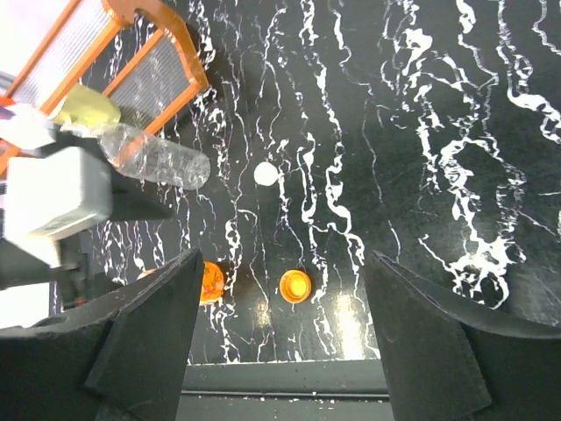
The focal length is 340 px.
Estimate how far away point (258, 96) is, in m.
0.52
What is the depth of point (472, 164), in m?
0.35
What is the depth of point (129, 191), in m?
0.31
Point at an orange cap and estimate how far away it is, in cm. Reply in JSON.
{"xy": [294, 287], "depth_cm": 44.2}
